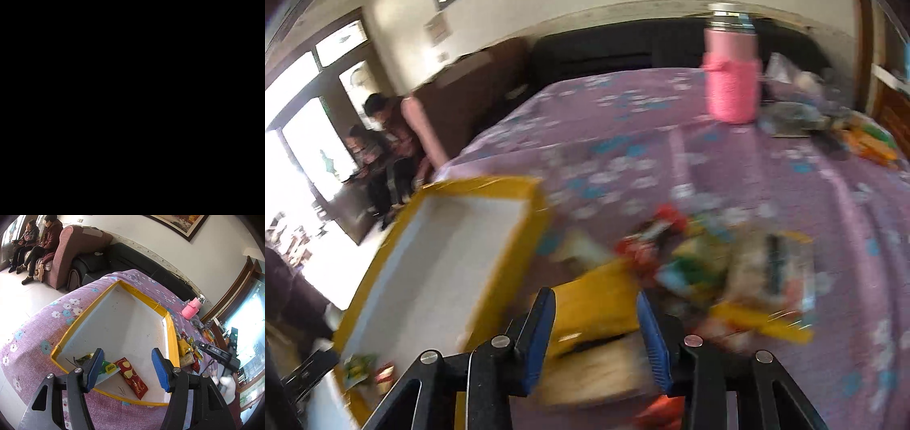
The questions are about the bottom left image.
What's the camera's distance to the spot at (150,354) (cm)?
23.9cm

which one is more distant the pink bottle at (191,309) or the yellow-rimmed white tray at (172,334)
the pink bottle

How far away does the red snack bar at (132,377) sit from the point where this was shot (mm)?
165mm

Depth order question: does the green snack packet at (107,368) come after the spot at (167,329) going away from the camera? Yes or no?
no

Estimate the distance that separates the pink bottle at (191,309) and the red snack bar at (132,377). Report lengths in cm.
56.2cm

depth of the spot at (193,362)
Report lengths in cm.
28.7cm

